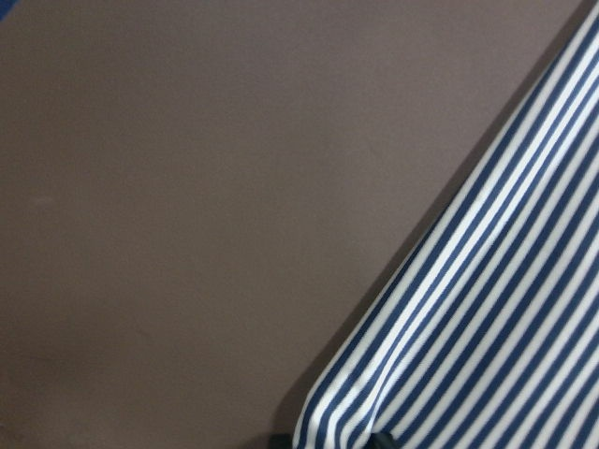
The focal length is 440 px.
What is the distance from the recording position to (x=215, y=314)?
0.160 m

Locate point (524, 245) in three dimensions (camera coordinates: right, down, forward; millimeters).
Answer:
(80, 7, 155)

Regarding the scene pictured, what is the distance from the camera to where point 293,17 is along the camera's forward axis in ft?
0.551

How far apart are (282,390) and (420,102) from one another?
117 millimetres

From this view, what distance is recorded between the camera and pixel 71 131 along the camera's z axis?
16.7 centimetres

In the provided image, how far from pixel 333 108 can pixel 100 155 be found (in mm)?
91

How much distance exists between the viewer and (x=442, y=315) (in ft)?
0.503

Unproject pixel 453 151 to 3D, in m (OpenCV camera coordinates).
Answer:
(0.056, -0.028, 0.160)

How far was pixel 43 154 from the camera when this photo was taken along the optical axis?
166 mm

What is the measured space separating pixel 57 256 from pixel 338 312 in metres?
0.106

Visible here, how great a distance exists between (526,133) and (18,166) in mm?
191

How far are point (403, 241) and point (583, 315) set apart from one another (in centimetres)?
6.7

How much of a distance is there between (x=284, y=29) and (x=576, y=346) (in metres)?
0.157

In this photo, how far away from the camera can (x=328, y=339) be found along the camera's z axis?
0.508ft

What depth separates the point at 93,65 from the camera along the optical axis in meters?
0.168

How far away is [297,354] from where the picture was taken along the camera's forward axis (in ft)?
0.510

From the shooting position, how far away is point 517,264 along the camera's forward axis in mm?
154

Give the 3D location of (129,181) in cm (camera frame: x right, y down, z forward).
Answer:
(-6.5, -1.7, 16.6)
